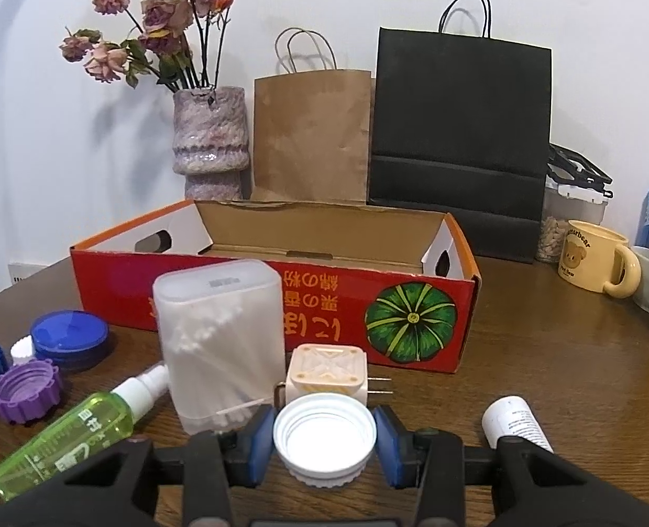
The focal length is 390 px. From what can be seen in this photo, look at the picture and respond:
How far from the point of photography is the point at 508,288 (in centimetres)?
41.6

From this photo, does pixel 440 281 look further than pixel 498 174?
No

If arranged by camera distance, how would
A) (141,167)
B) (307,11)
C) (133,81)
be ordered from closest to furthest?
(133,81) → (307,11) → (141,167)

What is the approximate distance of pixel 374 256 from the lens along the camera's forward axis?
468 millimetres

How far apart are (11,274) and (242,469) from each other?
1405 mm

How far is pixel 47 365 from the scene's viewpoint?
0.207 m

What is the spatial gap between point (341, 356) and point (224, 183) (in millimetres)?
496

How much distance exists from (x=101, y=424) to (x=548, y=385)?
0.285 m

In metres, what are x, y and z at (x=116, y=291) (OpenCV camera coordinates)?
(-0.171, 0.018, 0.288)

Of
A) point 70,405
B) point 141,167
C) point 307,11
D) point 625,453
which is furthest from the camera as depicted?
point 141,167

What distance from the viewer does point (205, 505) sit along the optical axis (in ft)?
0.187

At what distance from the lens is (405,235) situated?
1.482ft

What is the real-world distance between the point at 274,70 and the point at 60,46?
0.417 m

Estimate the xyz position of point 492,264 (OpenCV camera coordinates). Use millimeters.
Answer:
(228, -4, 497)

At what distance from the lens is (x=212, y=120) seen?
1.898 feet

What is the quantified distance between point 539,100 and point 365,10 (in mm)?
327

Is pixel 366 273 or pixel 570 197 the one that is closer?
pixel 366 273

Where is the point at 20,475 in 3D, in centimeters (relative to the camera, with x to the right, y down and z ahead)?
(-13.6, 8.6, 11.3)

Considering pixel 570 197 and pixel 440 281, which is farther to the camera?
pixel 570 197

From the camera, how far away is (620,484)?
143 mm

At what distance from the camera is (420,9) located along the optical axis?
546 mm

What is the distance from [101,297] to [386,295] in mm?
236

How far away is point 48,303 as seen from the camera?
1.150 feet
